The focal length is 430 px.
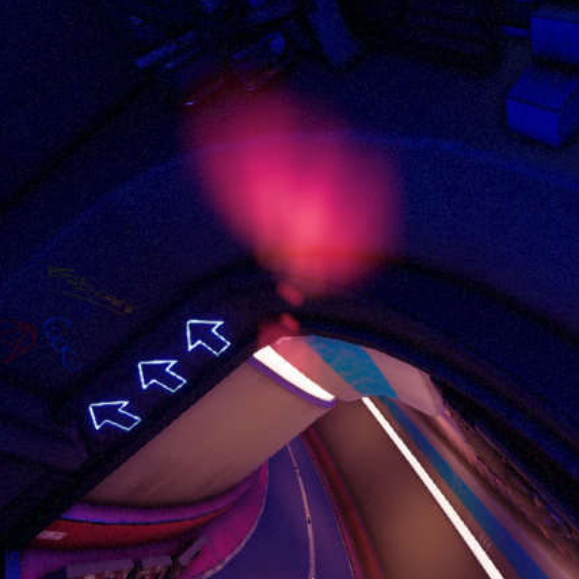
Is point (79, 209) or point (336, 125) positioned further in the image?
point (79, 209)

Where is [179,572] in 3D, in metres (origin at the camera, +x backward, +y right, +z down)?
(-14.94, -3.91, 10.09)

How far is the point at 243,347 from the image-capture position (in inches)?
407

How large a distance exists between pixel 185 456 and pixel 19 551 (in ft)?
15.6

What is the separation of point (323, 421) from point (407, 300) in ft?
152

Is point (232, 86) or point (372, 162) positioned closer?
point (372, 162)

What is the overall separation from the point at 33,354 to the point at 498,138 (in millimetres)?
8384

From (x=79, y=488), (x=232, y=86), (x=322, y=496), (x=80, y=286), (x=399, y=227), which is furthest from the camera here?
(x=322, y=496)

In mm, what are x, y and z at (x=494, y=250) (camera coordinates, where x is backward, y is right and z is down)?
(-4904, 2302, -431)

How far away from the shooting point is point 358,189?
5.74m

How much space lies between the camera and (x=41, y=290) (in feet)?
25.0

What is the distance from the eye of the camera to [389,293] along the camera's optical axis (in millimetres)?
6616

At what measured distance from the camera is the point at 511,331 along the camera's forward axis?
5.43 metres

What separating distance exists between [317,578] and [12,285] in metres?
25.5

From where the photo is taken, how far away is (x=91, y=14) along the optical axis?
8328 mm

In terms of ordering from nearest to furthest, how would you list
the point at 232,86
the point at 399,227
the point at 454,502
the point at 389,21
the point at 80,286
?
the point at 389,21, the point at 399,227, the point at 232,86, the point at 80,286, the point at 454,502

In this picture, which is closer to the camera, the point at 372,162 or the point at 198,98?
the point at 372,162

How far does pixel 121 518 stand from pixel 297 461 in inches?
1116

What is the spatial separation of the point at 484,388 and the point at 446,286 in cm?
224

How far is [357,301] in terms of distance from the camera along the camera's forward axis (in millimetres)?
7180

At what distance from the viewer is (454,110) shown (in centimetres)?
431

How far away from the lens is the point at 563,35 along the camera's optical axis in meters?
3.15

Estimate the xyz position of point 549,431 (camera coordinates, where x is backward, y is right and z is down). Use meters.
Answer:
(-6.45, 3.93, 2.16)
